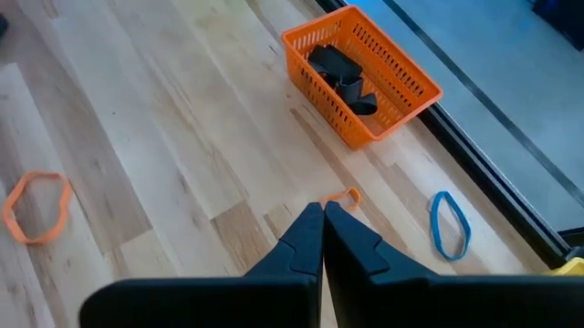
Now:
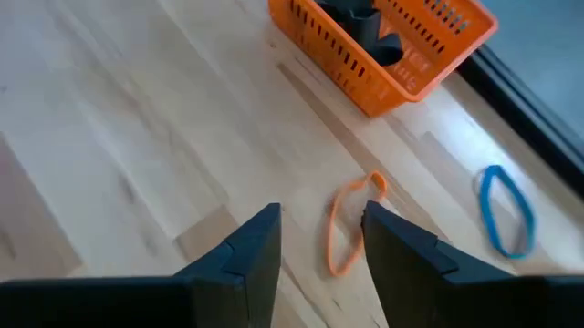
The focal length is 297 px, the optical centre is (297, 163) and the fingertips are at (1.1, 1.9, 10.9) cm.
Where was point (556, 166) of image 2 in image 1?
[492, 196]
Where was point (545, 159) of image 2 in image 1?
[484, 191]
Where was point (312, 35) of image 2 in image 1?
[315, 91]
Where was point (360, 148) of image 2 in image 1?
[344, 170]
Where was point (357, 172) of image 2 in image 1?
[340, 187]
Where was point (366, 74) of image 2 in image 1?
[348, 120]
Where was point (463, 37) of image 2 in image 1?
[421, 99]
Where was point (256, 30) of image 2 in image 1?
[277, 85]
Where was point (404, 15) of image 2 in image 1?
[384, 80]
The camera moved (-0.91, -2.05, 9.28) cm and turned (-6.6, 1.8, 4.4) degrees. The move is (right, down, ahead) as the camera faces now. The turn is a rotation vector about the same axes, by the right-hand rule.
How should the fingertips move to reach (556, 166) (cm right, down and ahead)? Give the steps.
Match in image 1: (492, 196)
Lens distortion: small
Without the rotation = (492, 196) rotated by (6.6, -1.8, -4.4) degrees = (479, 147)
Parallax in x = 479 - 556 = -77 px
Pixels from centre = 479 - 297 = 182 px
Depth = (focal length * move right - pixels from centre * move ahead) / parallax = (297 * (-0.91) - 182 * 9.28) / (-77) = (-270.27 - 1688.96) / (-77) = -1959.23 / (-77) = 25.4 cm
Right of the camera ≈ 22.4 cm
Down from the camera ≈ 0.2 cm
Offset = (right, down, depth) - fingertips = (22.4, 0.2, 25.4) - (1.1, 1.9, 10.9) = (21.3, -1.7, 14.5) cm
Is that point where the fingertips would close? no
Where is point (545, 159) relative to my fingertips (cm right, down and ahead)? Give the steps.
Match in image 1: (484, 191)
Lens distortion: small
Without the rotation = (484, 191) rotated by (6.6, -1.8, -4.4) degrees = (471, 143)
Parallax in x = 471 - 545 = -74 px
Pixels from centre = 471 - 297 = 174 px
Depth = (focal length * move right - pixels from centre * move ahead) / parallax = (297 * (-0.91) - 174 * 9.28) / (-74) = (-270.27 - 1614.72) / (-74) = -1884.99 / (-74) = 25.5 cm
Right of the camera ≈ 21.5 cm
Down from the camera ≈ -0.3 cm
Offset = (right, down, depth) - fingertips = (21.5, -0.3, 25.5) - (1.1, 1.9, 10.9) = (20.4, -2.2, 14.6) cm
Is that point where the fingertips would close? no
